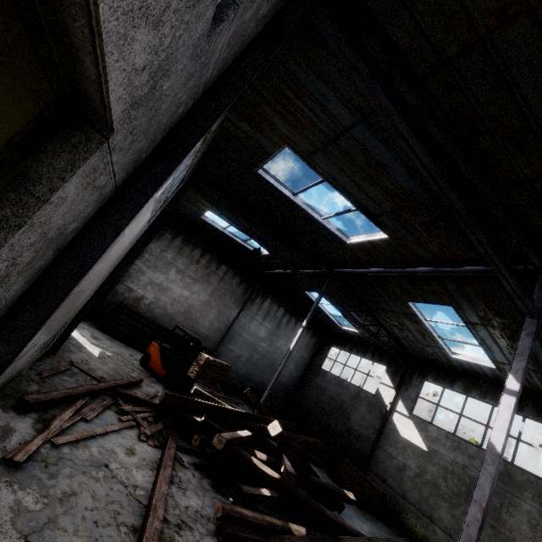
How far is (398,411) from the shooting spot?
15.3 metres

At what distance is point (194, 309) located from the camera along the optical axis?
1861 centimetres

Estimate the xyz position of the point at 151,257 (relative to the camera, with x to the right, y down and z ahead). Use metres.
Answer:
(-7.69, -0.84, 17.39)

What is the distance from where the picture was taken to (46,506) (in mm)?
3818

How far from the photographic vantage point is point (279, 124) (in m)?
6.50

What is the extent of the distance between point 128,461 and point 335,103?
8519 millimetres

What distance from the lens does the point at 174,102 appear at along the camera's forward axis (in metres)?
2.12

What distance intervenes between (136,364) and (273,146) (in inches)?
438

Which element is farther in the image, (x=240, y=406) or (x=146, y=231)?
(x=240, y=406)

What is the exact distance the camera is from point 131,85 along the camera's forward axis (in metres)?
1.33

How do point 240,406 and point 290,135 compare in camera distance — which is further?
point 240,406

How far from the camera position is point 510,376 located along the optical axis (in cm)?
602

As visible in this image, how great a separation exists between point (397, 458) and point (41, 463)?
50.7ft

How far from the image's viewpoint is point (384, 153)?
5879mm

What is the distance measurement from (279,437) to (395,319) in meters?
10.7

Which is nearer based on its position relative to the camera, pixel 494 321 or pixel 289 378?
pixel 494 321

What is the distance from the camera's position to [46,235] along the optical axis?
1714 mm

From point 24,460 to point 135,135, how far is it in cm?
533

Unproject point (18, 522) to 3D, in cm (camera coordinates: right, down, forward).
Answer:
(-319, 318, 342)

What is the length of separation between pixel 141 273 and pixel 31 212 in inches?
678

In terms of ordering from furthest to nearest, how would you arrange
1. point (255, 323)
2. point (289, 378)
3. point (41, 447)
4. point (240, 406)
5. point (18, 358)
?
point (289, 378) > point (255, 323) > point (240, 406) > point (41, 447) > point (18, 358)

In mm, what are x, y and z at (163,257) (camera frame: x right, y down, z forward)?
(-7017, -860, 17750)

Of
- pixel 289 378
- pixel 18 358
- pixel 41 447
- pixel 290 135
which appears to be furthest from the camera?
pixel 289 378
